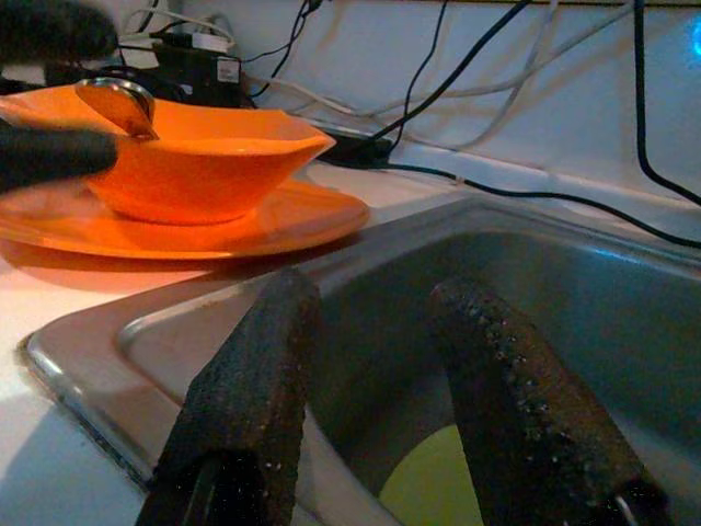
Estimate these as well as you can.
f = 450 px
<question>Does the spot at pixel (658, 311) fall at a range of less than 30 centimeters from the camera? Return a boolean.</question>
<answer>False</answer>
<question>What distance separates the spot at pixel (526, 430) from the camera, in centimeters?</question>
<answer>6.2 centimeters</answer>
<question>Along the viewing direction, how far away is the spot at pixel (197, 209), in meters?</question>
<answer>0.244 meters</answer>
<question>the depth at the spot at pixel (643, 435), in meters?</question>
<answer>0.383 meters</answer>
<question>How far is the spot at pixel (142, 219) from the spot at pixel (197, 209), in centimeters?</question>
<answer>3.6 centimeters</answer>
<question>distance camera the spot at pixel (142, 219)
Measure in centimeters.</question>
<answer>25.2 centimeters</answer>
